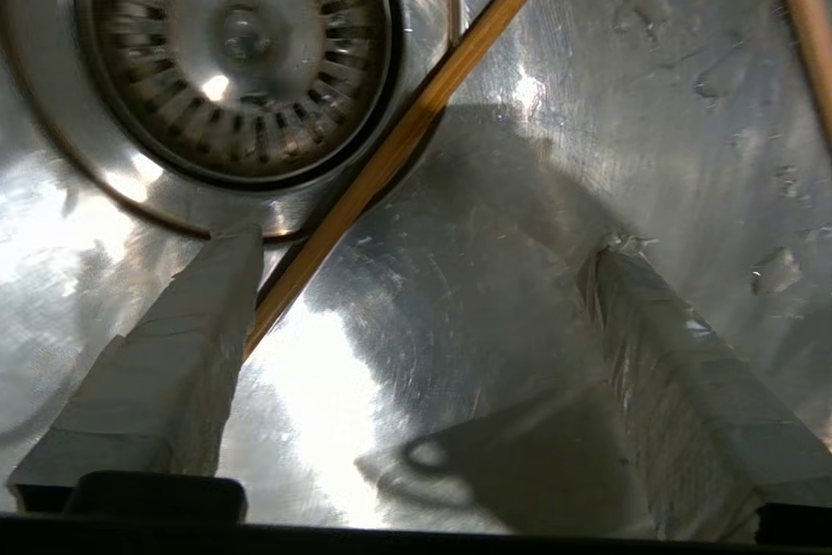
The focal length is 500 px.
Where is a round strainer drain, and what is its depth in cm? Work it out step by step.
Location: (243, 79)
Edges: (105, 92), (380, 92)
Apparent span = 380 - 105 = 275 px
Real span ≈ 8.3 cm
Distance from the camera = focal length · real span / apparent span = 500 · 8.3 / 275 = 15.1 cm
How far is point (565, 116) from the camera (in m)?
0.171
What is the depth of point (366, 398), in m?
0.189
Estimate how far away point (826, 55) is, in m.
0.176
